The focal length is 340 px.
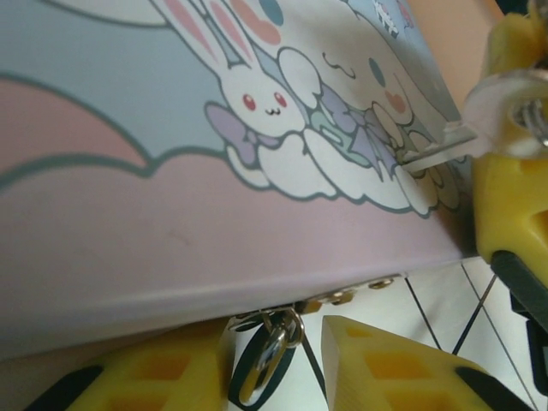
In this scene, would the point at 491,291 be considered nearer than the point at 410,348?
No

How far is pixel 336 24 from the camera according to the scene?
0.071 meters

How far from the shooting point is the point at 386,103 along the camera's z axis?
7.1 centimetres

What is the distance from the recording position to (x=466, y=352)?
0.714 ft

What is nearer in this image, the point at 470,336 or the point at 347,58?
the point at 347,58

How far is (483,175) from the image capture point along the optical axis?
5.5cm

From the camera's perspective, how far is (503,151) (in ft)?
0.159

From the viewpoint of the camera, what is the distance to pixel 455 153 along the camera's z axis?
5.4cm

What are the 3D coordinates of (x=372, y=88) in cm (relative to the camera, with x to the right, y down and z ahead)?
(2.0, -2.4, 6.9)

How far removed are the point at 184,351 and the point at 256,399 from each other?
4.6 centimetres

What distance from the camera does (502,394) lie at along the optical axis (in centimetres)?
5.6

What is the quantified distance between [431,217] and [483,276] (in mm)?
290

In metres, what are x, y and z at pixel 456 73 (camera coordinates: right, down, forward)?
(0.301, -0.219, 0.547)

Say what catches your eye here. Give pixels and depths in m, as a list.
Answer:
- key (432,151): 0.058 m
- tiny teal padlock (261,373): 0.098 m

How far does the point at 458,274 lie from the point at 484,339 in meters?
0.048

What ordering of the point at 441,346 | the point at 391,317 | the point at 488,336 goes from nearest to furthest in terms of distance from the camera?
1. the point at 391,317
2. the point at 441,346
3. the point at 488,336

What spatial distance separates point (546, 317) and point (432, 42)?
2.029 ft

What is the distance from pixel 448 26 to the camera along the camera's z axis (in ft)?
1.803
